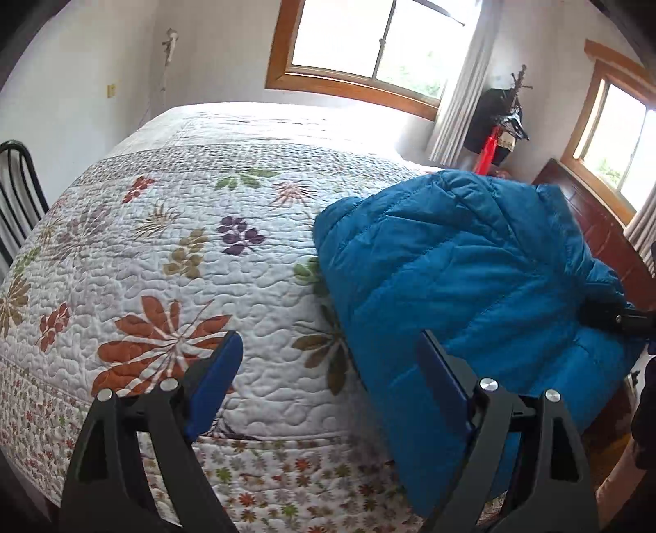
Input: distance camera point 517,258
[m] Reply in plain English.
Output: The range from the camera to point 517,258 is 0.147 meters.
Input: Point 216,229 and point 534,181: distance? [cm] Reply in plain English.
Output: Between point 216,229 and point 534,181, the distance is 295.5 centimeters.
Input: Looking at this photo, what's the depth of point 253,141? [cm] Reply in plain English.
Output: In camera coordinates, point 253,141 has a depth of 61.6 centimeters.
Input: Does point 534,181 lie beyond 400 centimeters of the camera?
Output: no
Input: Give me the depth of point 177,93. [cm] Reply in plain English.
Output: The distance between the lens and point 177,93 is 129.9 centimeters.
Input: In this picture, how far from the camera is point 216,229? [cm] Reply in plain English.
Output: Relative to the camera, point 216,229 sits at a depth of 34.4 centimeters.
